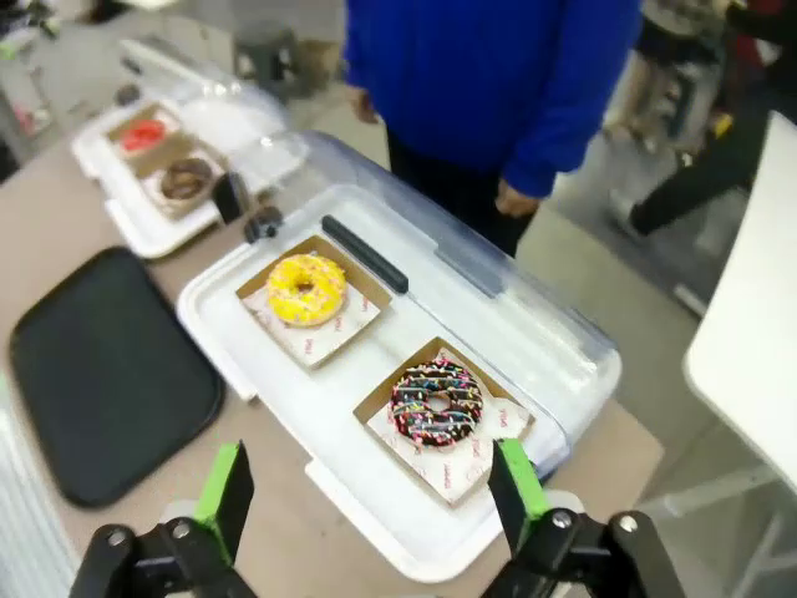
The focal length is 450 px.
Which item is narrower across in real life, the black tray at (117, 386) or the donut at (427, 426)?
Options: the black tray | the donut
the donut

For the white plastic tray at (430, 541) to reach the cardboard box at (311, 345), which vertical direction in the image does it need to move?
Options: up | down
up

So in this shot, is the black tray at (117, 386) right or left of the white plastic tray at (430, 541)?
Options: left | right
left

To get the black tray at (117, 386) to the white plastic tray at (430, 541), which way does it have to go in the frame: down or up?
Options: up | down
down

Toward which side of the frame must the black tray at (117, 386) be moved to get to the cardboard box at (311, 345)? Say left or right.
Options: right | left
right

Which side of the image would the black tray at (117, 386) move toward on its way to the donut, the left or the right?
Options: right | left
right

